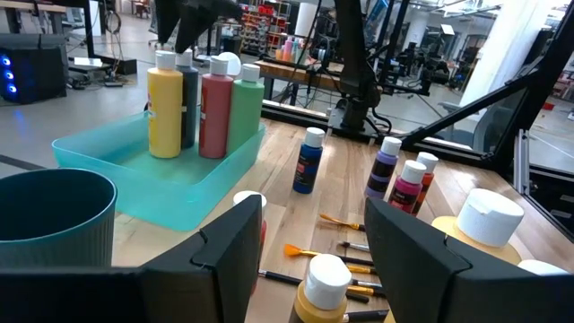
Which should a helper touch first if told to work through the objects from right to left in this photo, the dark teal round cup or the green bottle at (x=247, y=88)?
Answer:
The green bottle.
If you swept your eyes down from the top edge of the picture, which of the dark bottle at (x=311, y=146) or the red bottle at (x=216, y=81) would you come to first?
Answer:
The red bottle.
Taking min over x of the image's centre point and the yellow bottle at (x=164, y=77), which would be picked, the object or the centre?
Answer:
The object.
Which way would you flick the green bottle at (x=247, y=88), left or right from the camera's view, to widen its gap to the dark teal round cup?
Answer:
Right.
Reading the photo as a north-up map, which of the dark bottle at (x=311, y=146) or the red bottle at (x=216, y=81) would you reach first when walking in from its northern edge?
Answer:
The red bottle.
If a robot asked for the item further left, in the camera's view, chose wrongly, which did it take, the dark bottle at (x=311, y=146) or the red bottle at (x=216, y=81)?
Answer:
The dark bottle.
